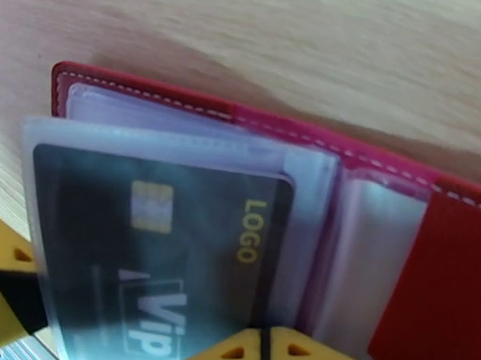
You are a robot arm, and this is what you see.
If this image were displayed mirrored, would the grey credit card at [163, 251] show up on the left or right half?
right
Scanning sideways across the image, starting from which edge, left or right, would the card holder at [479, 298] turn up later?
left
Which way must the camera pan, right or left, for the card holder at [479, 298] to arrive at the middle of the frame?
right
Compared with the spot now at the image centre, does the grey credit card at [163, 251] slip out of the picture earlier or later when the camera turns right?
earlier
